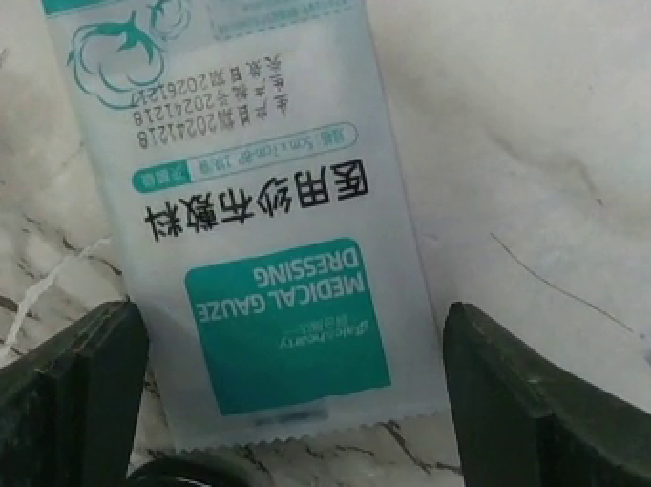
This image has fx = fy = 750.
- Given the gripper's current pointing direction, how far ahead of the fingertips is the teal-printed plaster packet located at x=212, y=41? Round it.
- 4 centimeters
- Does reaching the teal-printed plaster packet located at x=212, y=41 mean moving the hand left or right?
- left
